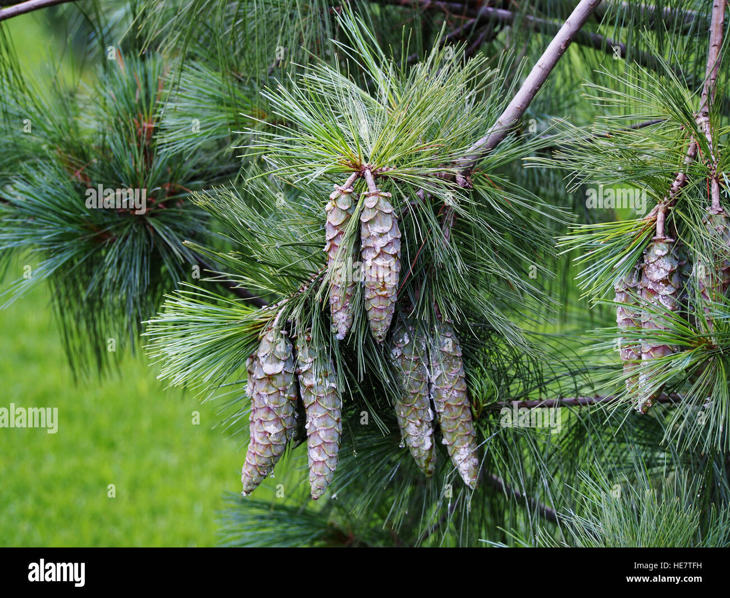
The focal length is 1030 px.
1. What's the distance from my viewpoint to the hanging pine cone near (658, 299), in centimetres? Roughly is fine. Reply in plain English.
The hanging pine cone near (658, 299) lies at roughly 92 centimetres from the camera.
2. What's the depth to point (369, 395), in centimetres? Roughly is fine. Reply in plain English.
The distance between the lens and point (369, 395) is 105 centimetres.
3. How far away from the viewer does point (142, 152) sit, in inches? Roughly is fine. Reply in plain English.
The distance between the lens and point (142, 152) is 51 inches.
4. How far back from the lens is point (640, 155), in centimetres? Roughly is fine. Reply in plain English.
Relative to the camera, point (640, 155) sits at a depth of 95 centimetres.
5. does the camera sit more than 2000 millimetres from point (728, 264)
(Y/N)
N
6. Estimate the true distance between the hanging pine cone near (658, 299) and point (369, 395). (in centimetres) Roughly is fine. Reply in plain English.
The segment joining the hanging pine cone near (658, 299) and point (369, 395) has a length of 31 centimetres.
